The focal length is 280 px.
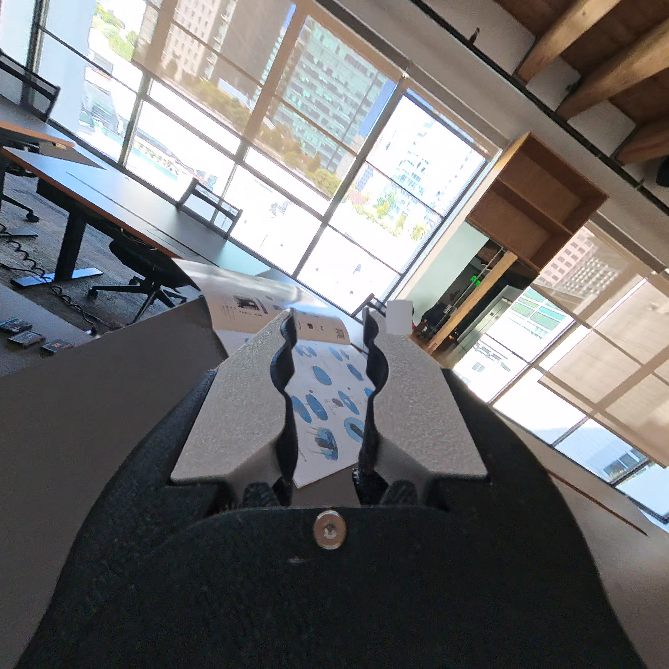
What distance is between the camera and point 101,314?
1.862m

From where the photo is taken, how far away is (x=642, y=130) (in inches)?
98.58

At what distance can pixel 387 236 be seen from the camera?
346.7cm

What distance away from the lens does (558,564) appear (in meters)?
0.049

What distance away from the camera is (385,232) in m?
3.447

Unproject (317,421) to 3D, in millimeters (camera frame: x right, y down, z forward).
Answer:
(-19, 96, 312)

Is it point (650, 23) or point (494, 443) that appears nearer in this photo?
point (494, 443)

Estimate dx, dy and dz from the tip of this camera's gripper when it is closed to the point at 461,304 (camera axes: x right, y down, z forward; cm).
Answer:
(133.9, -30.1, 280.3)

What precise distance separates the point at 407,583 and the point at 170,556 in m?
0.039

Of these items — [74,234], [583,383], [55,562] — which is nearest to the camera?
[55,562]

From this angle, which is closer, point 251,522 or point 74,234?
point 251,522

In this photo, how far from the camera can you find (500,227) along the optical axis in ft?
9.757

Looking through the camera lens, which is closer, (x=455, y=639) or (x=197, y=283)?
(x=455, y=639)

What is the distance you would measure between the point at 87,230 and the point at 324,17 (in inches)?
119.51

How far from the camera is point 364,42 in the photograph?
2.707 metres

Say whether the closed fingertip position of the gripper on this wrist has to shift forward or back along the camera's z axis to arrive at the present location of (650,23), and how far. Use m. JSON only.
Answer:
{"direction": "forward", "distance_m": 1.733}

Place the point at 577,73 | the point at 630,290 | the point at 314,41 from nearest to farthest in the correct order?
the point at 577,73, the point at 314,41, the point at 630,290

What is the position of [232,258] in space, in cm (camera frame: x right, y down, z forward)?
(-67.6, -50.1, 185.5)

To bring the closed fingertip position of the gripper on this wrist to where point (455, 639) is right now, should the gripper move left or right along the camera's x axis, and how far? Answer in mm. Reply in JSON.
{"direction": "right", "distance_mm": 18}

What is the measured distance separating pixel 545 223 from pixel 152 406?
11.940ft

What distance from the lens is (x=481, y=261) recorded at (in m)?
2.867

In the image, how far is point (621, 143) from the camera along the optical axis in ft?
8.651

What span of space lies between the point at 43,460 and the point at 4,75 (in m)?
3.310

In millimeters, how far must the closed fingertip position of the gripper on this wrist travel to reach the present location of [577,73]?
3928

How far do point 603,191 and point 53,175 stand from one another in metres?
4.299

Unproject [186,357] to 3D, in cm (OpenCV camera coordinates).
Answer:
(-14.6, 2.3, 27.8)

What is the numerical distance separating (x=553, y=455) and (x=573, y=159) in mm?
3281
